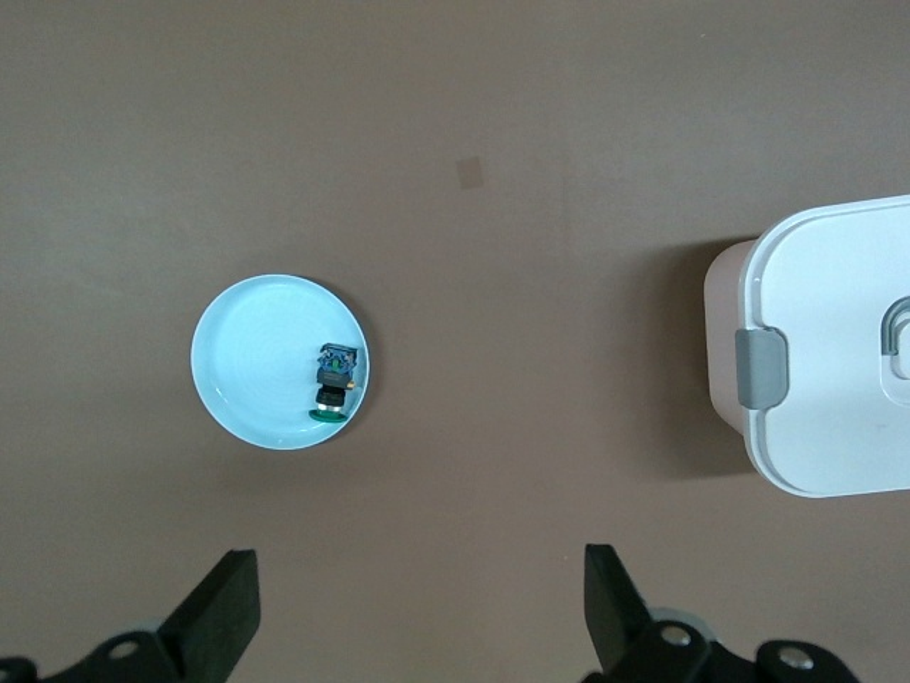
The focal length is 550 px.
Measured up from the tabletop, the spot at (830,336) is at 0.158 metres.
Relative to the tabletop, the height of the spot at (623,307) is 0.000 metres.
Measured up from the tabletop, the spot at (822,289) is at 0.158 metres.
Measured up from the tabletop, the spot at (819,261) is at 0.158 metres.
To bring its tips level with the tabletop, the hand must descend 0.424 metres.
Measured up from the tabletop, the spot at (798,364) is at 0.156 metres.
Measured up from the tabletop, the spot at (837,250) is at 0.160 metres.
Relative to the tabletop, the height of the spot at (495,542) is 0.000 metres.
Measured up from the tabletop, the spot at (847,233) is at 0.161 metres.
